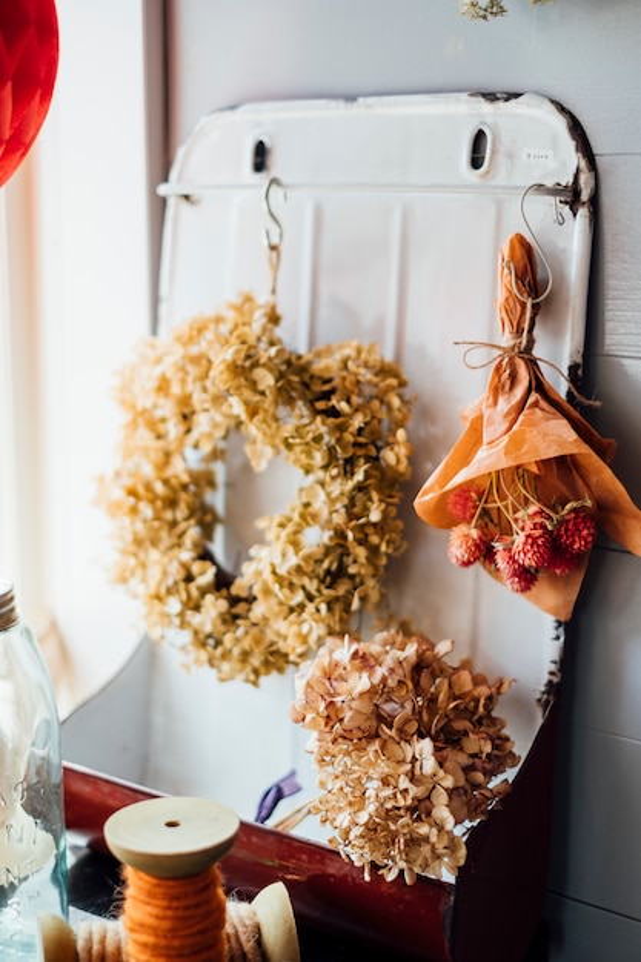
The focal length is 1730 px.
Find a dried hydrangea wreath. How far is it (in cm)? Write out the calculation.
Position in the image: (271, 420)
Opposite edges: (249, 681), (268, 300)
Size in the image = √((268 − 249)² + (681 − 300)²) = 381 px
True size ≈ 25.4 cm
Distance = focal length × true size ÷ size in the image = 1730 × 25.4 ÷ 381 = 115.3 cm
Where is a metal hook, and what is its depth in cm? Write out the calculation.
Position in the image: (538, 252)
Opposite edges: (529, 186), (534, 303)
Size in the image = √((534 − 529)² + (303 − 186)²) = 117 px
True size ≈ 7.2 cm
Distance = focal length × true size ÷ size in the image = 1730 × 7.2 ÷ 117 = 106.5 cm
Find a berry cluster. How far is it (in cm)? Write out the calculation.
Position in the image: (518, 530)
Opposite edges: (452, 517), (592, 544)
Size in the image = √((592 − 452)² + (544 − 517)²) = 143 px
True size ≈ 8.7 cm
Distance = focal length × true size ÷ size in the image = 1730 × 8.7 ÷ 143 = 105.3 cm
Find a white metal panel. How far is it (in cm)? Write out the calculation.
Position in the image: (398, 297)
Opposite edges: (251, 813), (417, 100)
Size in the image = √((417 − 251)² + (813 − 100)²) = 732 px
True size ≈ 48.7 cm
Distance = focal length × true size ÷ size in the image = 1730 × 48.7 ÷ 732 = 115.1 cm
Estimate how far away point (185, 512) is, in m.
1.209
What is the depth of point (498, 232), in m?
1.104
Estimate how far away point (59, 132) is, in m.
1.295
